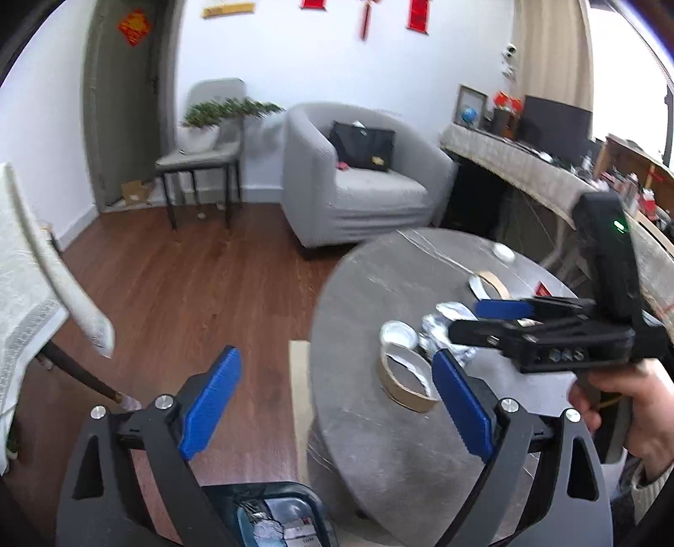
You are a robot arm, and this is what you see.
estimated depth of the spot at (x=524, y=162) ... 85.1 cm
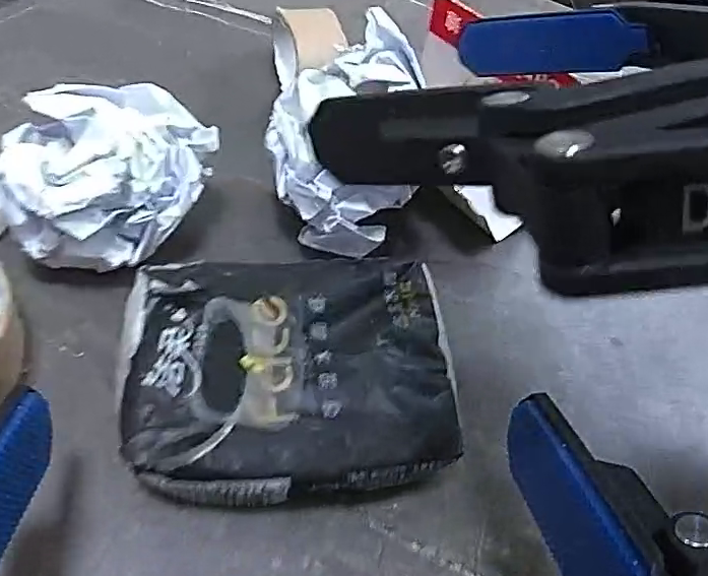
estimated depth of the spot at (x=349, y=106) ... 11.6 cm
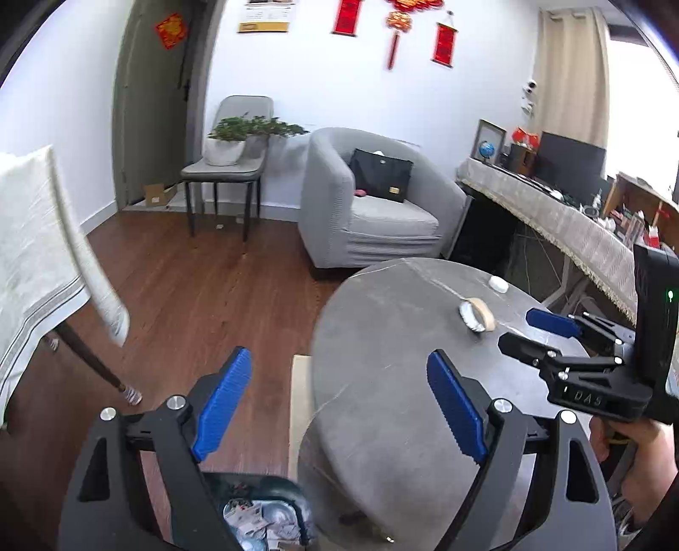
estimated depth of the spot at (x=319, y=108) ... 130.9 cm
